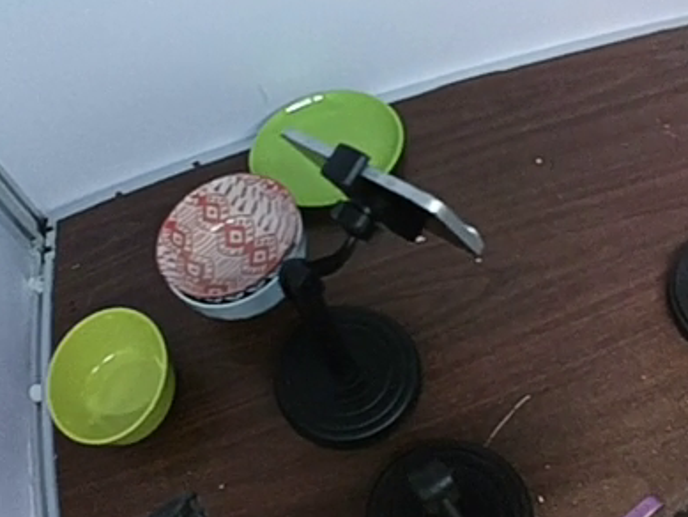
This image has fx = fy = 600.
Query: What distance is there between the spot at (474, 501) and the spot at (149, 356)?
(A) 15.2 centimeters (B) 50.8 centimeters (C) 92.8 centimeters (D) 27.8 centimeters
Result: D
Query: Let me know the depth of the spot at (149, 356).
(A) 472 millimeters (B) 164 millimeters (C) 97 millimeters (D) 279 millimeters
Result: A
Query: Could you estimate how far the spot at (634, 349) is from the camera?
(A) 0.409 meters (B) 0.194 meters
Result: A
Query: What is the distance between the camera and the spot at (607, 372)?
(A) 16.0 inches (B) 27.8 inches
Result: A
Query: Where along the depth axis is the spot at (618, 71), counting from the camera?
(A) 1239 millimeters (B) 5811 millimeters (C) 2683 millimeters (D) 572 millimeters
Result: D
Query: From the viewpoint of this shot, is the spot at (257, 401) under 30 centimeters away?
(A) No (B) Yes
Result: A
